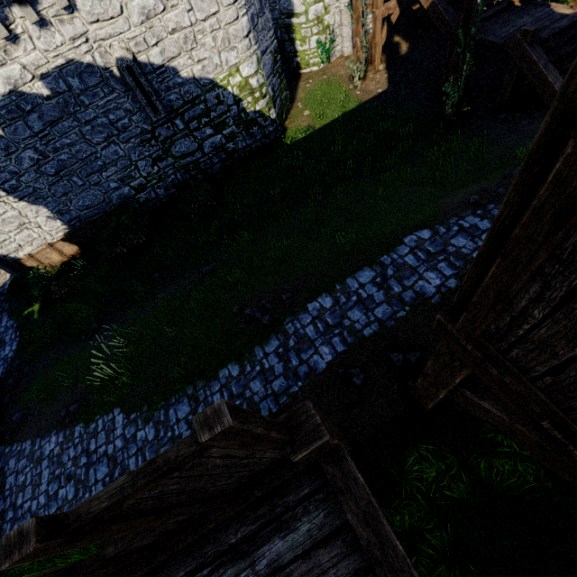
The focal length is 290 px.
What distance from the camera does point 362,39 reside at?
1399 centimetres

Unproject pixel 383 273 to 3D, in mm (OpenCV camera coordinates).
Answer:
(2197, -344, 6664)

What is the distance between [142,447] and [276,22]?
69.9 ft

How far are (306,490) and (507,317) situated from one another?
2576mm

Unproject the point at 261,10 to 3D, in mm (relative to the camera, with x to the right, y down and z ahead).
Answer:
(-1129, -11802, 12242)

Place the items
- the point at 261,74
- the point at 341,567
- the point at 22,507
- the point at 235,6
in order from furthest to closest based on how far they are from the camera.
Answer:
the point at 261,74 > the point at 235,6 > the point at 22,507 > the point at 341,567

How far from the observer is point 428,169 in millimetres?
10562

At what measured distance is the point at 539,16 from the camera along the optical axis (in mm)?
10672

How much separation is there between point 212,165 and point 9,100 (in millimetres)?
7434

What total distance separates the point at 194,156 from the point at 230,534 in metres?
14.7

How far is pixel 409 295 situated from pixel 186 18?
491 inches

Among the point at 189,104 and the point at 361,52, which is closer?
the point at 189,104

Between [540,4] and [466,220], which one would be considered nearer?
[466,220]

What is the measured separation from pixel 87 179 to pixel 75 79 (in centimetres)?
374

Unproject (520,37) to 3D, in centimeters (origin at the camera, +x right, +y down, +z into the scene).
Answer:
(773, -836, 961)

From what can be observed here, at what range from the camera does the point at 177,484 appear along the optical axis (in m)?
1.75

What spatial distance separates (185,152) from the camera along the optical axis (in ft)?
44.8

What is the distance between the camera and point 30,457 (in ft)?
29.1

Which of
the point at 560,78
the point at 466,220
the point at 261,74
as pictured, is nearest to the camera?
the point at 466,220

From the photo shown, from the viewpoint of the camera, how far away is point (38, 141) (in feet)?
35.7

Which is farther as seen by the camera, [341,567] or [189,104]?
[189,104]

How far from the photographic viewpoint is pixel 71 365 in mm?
10336

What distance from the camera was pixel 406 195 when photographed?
9.69 metres
